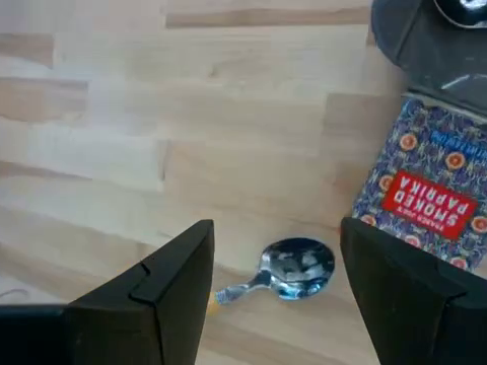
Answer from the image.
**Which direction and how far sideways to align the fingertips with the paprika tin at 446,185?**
9.1cm right.

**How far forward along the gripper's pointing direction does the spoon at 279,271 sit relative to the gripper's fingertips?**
9.4cm.

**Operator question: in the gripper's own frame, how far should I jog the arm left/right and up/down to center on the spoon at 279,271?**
0.7cm right, then 8.2cm down.

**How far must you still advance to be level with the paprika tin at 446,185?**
6.5cm.

